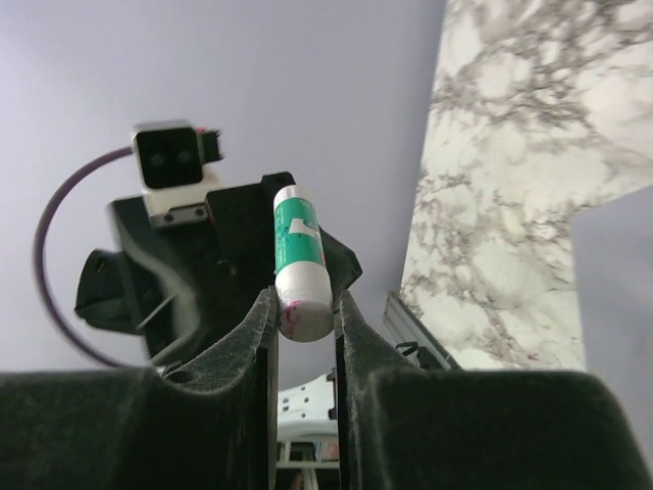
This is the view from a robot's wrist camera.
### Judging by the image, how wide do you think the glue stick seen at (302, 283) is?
18 millimetres

